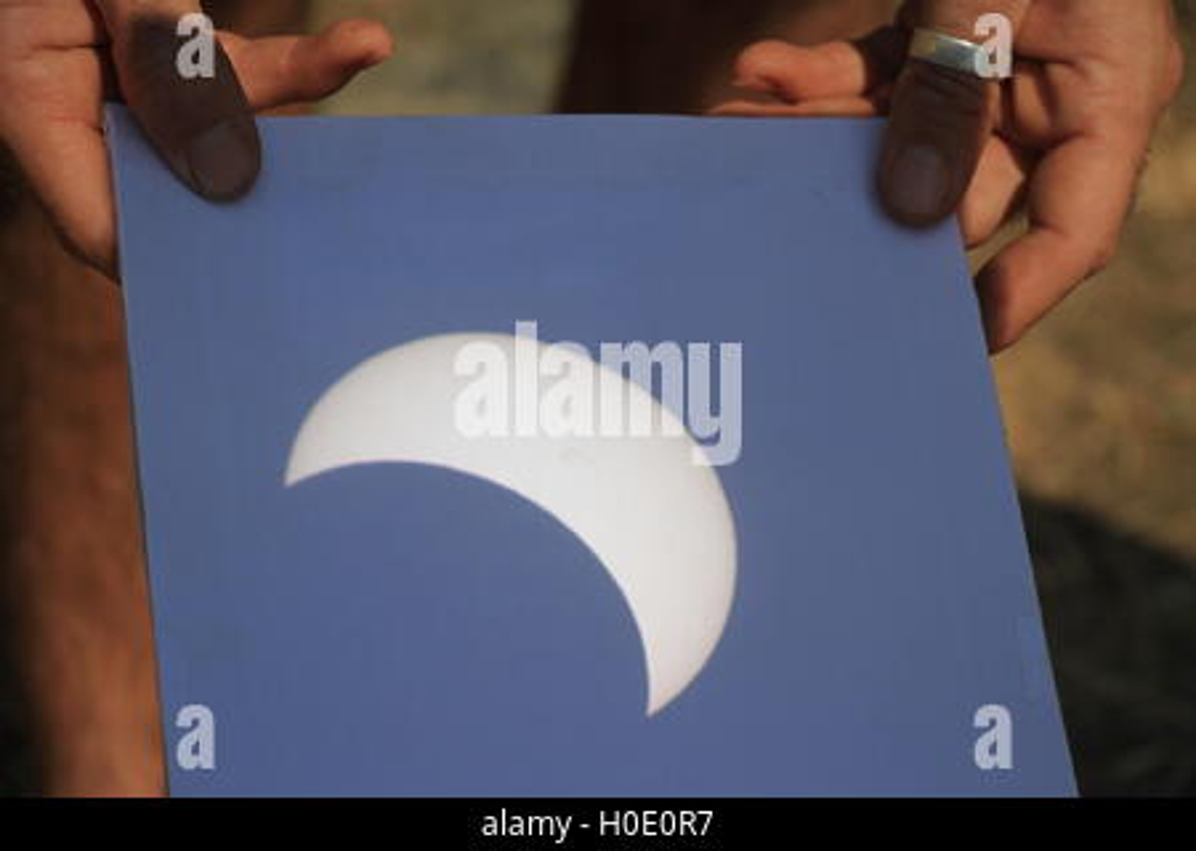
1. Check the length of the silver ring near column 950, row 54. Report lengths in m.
0.023 meters.
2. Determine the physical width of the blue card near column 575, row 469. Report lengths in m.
0.201 meters.
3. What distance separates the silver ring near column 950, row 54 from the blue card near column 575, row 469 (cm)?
15.1 centimeters.
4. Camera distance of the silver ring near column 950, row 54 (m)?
0.657 meters.
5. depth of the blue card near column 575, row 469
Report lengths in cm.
59.1 centimeters.
